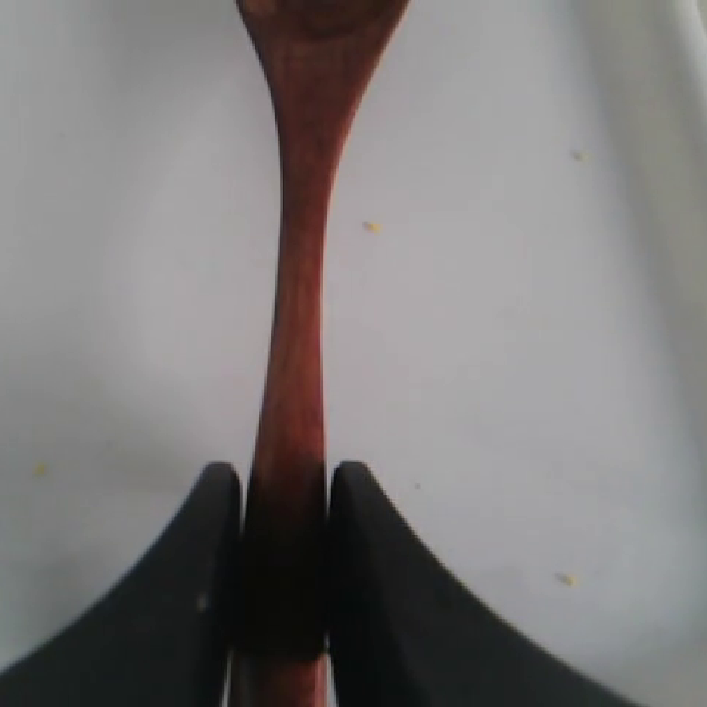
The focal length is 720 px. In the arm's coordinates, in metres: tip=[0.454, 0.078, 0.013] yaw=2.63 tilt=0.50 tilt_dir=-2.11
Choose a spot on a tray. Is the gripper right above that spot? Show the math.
Tray: at (43, 295)
Where the gripper would land: (285, 515)
Offset right in the image ≈ -0.049 m
Offset up in the image ≈ 0.040 m
Image right, in the arm's axes = (cos(yaw), sin(yaw)) = (cos(2.63), sin(2.63)) = (-0.872, 0.490)
Image up, in the arm's axes = (-sin(yaw), cos(yaw)) = (-0.490, -0.872)
Move = offset right × image right + offset up × image up = -0.049 × (-0.872, 0.490) + 0.040 × (-0.490, -0.872) = (0.023, -0.059) m
Target = tip + move = (0.454, 0.078) + (0.023, -0.059) = (0.477, 0.019) m
Length of the move = √(0.023² + (-0.059)²) = 0.063 m
Lined up (within 0.02 m)? 0.063 ≥ 0.02, so no
